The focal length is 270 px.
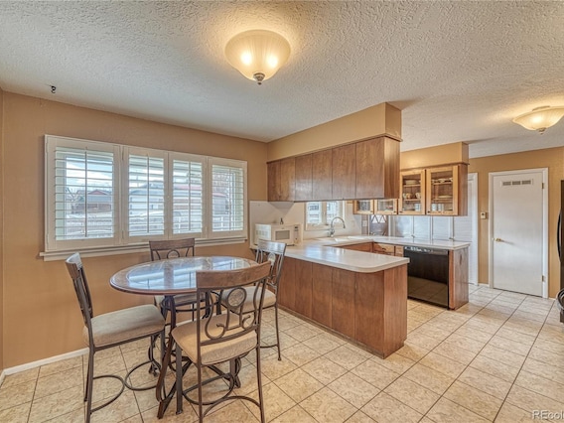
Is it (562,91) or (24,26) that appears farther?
(562,91)

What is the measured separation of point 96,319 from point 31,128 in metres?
1.86

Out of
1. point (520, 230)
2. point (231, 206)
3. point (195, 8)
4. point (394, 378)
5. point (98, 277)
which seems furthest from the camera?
point (520, 230)

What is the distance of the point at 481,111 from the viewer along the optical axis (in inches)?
112

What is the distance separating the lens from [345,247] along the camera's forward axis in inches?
166

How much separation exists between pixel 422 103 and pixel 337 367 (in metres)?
2.63

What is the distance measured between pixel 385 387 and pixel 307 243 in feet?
7.44

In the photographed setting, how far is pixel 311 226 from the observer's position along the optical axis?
472 cm

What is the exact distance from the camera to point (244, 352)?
1.75 m

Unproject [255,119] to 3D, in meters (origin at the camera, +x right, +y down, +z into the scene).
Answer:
(-0.31, -1.08, 3.14)

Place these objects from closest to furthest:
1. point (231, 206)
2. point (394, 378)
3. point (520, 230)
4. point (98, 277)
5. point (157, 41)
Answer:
1. point (157, 41)
2. point (394, 378)
3. point (98, 277)
4. point (231, 206)
5. point (520, 230)

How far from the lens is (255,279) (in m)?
1.69

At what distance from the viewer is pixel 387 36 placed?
1.62m

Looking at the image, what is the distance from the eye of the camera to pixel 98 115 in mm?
2768

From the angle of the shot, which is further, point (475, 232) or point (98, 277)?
point (475, 232)

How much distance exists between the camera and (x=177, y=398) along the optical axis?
5.97 feet

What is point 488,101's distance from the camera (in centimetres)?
260

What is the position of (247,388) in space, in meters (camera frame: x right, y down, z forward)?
(-0.27, 1.38, 2.09)

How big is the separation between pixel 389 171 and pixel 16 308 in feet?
12.3

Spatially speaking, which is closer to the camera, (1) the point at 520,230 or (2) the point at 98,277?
(2) the point at 98,277

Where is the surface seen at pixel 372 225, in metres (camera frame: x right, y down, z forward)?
(1.90, 0.30, 5.63)

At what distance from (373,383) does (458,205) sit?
10.1ft

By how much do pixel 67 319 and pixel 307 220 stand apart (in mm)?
3405
